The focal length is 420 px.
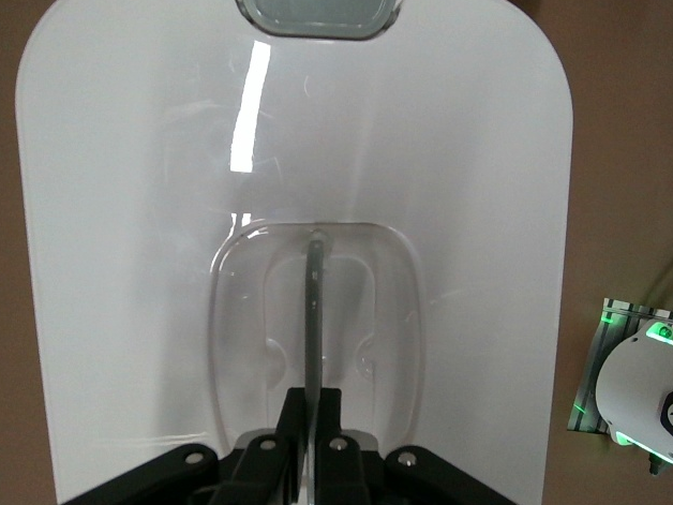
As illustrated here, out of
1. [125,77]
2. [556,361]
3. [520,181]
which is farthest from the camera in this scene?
[556,361]

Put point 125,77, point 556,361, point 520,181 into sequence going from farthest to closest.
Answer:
point 556,361 → point 520,181 → point 125,77

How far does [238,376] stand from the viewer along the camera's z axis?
18.4cm

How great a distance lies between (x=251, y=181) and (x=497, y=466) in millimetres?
177

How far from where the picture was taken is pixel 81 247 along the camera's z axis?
0.17m

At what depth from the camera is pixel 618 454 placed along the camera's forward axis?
0.61 meters

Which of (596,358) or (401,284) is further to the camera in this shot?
(596,358)

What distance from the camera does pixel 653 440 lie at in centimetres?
52.0

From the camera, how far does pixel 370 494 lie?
99 mm

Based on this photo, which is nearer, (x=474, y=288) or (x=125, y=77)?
(x=125, y=77)

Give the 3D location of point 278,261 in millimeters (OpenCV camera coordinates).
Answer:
(-25, 4, 181)

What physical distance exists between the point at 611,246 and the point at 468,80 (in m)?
0.49

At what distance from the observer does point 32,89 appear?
0.15 metres

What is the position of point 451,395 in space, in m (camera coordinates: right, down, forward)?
(0.054, 0.067, 0.194)

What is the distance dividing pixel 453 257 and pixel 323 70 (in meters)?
0.10

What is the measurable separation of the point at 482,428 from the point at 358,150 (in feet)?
0.47

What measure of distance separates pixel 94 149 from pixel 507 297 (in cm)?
18.9

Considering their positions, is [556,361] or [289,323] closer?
[289,323]

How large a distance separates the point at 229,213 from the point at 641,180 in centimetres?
58.4

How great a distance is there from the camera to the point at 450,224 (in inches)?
7.44

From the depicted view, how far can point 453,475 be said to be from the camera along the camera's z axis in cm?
10.2

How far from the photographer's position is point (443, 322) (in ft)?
0.63

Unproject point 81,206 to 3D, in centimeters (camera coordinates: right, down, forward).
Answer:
(-10.2, -1.8, 16.5)
